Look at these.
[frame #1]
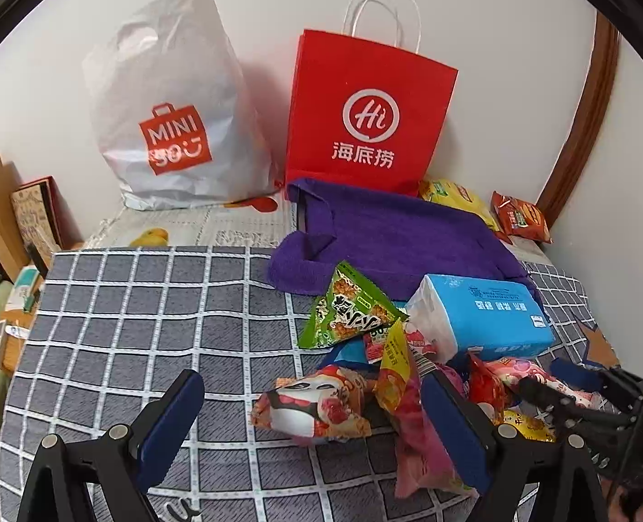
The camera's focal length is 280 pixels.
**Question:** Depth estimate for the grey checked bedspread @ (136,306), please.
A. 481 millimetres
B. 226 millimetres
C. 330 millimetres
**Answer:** B

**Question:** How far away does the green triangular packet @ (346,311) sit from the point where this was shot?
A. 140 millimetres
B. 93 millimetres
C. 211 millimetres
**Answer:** C

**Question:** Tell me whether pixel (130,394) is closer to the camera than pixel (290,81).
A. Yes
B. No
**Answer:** A

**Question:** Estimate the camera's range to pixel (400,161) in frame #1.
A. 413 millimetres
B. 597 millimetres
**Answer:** A

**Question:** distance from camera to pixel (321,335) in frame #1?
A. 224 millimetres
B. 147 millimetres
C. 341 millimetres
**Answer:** A

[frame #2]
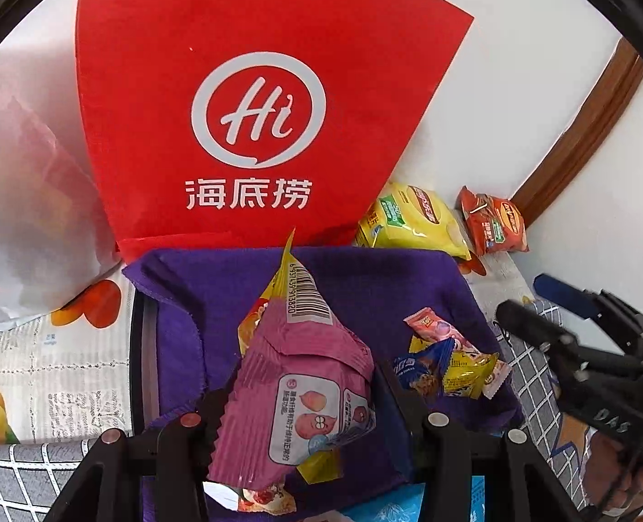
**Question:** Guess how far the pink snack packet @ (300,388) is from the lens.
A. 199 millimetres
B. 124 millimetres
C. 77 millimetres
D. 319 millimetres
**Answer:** C

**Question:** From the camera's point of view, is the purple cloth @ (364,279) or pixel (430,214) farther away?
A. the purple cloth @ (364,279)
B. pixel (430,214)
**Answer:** B

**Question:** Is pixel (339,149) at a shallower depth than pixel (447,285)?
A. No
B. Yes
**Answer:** B

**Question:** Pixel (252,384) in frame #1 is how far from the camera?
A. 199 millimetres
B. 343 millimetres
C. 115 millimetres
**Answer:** A

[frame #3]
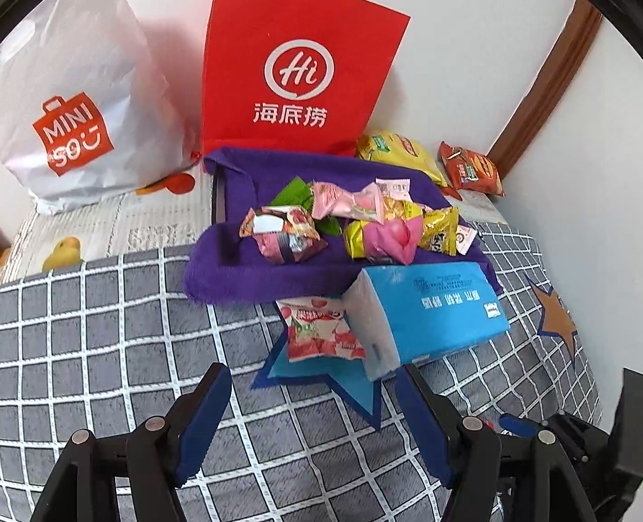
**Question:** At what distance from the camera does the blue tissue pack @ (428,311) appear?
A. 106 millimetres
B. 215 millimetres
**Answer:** B

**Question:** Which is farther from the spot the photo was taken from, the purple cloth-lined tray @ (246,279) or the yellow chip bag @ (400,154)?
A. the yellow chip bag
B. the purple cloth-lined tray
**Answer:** A

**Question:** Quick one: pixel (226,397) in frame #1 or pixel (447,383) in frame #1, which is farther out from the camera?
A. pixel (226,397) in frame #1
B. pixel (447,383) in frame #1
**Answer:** A

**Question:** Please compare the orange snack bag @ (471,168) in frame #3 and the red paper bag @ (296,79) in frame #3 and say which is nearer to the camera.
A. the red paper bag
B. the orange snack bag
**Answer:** A

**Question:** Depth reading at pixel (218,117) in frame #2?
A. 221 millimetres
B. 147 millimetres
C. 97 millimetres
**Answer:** B

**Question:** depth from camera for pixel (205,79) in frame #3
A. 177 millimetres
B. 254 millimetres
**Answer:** B

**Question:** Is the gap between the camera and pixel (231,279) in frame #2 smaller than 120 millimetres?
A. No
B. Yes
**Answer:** A

